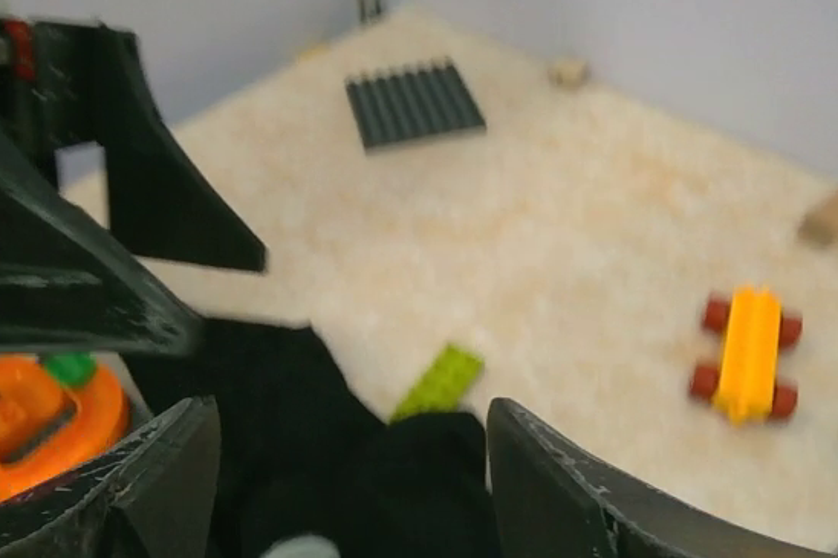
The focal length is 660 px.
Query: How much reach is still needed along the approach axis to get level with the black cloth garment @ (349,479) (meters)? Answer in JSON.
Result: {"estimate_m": 0.069}
